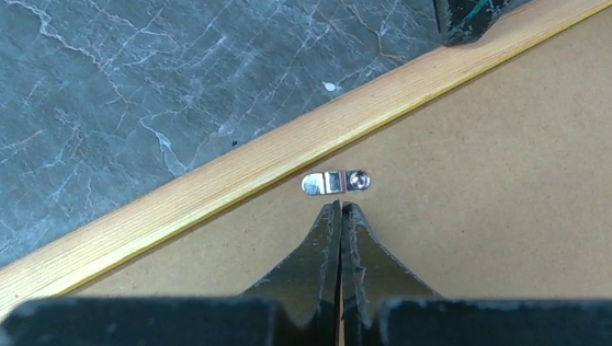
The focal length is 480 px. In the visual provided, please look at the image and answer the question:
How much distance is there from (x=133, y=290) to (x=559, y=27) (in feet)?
0.595

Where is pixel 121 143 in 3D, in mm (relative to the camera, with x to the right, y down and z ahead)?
(-66, -11, 175)

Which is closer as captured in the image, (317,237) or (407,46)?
(317,237)

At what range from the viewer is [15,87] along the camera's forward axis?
0.582 feet

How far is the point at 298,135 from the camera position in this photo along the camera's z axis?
0.160 metres

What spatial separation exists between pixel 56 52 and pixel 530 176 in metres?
0.181

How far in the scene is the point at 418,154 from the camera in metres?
0.169

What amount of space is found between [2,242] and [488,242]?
166 millimetres

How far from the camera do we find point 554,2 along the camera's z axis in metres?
0.174

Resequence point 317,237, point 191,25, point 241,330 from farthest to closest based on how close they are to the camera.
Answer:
point 191,25 > point 317,237 > point 241,330

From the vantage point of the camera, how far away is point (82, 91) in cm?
17.8

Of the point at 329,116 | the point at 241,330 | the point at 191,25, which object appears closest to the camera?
the point at 241,330

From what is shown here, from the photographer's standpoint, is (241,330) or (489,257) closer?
(241,330)

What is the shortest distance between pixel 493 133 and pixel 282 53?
86 mm

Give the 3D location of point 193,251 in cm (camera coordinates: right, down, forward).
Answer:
(-3.6, 2.5, 15.7)

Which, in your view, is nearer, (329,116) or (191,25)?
(329,116)

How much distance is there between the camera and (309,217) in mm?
163

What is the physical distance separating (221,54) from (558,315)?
16.9cm

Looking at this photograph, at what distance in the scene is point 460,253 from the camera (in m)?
0.163

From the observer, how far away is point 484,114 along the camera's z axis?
0.173 m

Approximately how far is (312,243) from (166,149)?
0.293 ft

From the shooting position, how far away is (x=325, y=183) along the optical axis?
0.539 feet

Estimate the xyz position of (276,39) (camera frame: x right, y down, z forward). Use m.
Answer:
(-0.011, -0.052, 0.186)
